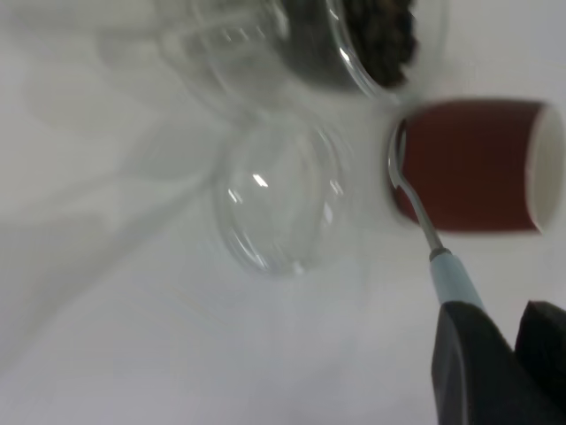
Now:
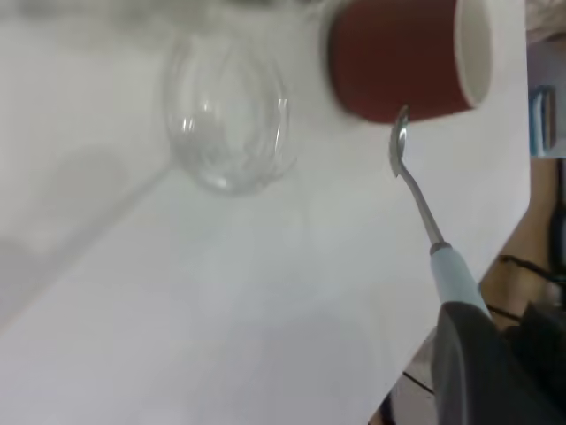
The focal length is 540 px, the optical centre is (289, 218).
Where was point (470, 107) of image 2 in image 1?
[536, 229]
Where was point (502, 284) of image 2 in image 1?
out of view
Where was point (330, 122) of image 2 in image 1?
[383, 222]
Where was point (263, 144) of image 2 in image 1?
[310, 231]
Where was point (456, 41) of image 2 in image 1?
[529, 161]
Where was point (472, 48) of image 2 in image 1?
[545, 172]
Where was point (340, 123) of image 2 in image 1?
[393, 225]
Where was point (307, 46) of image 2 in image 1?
[372, 143]
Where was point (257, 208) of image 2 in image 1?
[291, 295]
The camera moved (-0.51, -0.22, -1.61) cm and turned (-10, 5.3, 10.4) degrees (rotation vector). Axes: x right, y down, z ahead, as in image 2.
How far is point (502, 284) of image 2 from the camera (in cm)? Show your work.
In image 1: out of view, so can't triangulate
Depth ≈ 351.6 cm
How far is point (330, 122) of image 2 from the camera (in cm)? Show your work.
In image 1: (383, 222)
Lens distortion: small
Corrected for the turn = (383, 222) rotated by (10, -5.3, -10.4) degrees = (324, 115)
Disparity in y = 115 − 122 = -7 px, too small to triangulate
Depth ≈ 36.7 cm
